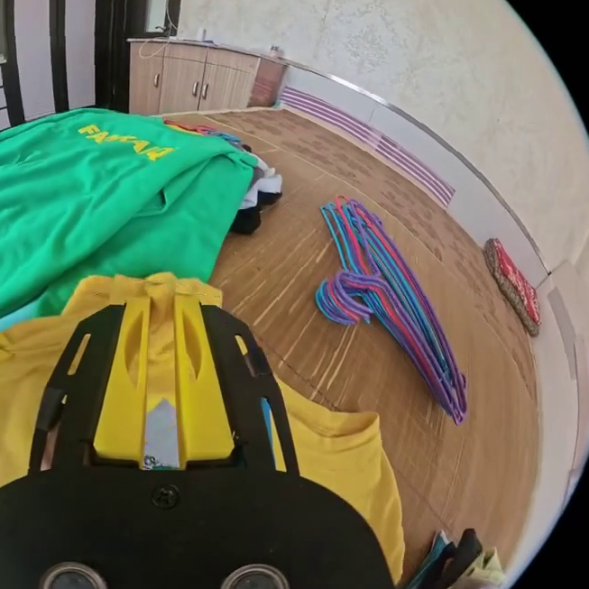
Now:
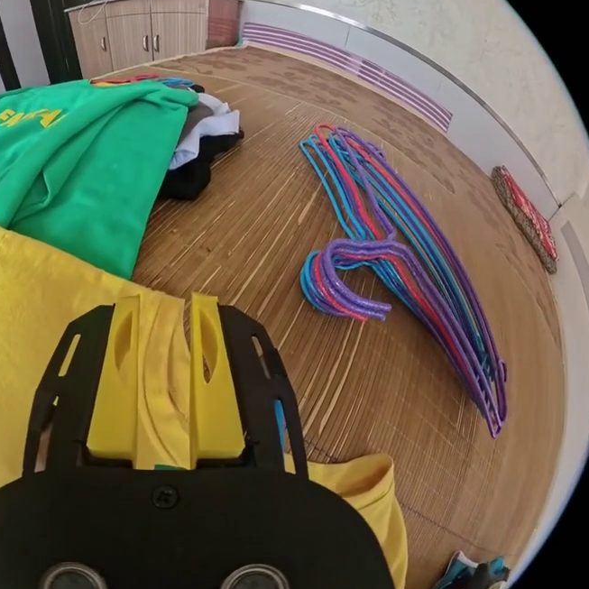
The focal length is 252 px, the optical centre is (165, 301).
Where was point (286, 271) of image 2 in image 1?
[307, 289]
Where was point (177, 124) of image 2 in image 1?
[246, 181]
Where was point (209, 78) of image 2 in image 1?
[253, 137]
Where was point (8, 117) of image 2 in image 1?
[94, 132]
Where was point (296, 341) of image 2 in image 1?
[311, 334]
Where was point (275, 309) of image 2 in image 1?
[299, 312]
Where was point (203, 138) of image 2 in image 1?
[259, 192]
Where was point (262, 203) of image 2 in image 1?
[292, 246]
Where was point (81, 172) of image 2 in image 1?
[185, 198]
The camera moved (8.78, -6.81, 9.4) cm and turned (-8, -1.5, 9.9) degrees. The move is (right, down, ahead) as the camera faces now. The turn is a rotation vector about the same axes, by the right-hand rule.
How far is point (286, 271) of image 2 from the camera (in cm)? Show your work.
Same point in image 1: (307, 289)
Lens distortion: too large to triangulate
Estimated depth ≈ 23.1 cm
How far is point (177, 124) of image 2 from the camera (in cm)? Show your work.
Same point in image 1: (246, 181)
Lens distortion: too large to triangulate
Estimated depth ≈ 24.2 cm
